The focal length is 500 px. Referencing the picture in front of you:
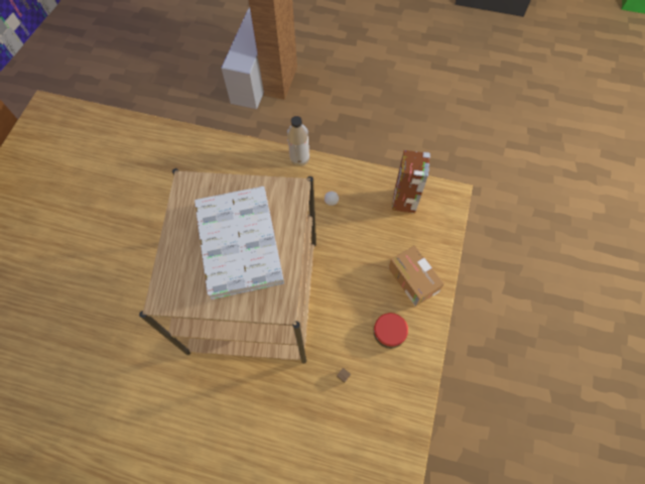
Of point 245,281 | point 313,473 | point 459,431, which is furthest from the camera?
point 459,431

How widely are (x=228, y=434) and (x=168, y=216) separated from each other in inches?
20.90

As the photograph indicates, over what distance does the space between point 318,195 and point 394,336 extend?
460 mm

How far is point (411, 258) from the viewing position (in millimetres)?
1280

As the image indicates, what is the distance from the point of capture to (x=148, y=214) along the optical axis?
1.413 meters

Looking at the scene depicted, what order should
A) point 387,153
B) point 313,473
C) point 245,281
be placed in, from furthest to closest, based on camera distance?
point 387,153 > point 313,473 > point 245,281

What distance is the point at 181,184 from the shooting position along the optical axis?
1.059m

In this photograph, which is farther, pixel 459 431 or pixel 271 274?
pixel 459 431

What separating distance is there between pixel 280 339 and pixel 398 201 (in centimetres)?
51.7

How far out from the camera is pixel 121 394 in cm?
120.9

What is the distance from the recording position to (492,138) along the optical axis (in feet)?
8.375

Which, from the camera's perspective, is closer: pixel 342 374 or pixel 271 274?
pixel 271 274

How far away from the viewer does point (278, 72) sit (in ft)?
8.144

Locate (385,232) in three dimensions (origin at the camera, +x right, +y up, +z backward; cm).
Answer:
(17.4, 2.6, -138.4)

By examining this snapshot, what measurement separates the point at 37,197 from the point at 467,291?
1.689 metres

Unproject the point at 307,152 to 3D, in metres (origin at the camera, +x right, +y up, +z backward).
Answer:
(-0.042, 0.257, -1.440)

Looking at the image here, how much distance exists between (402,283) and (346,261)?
0.163 meters

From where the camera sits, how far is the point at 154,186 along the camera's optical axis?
1.452m

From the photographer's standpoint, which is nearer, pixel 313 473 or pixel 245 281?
pixel 245 281

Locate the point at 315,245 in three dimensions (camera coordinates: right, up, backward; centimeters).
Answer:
(-1.8, -1.0, -136.5)

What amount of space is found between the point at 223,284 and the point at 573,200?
2.040 meters

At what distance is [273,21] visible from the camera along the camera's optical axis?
2201 mm

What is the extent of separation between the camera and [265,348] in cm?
124.1
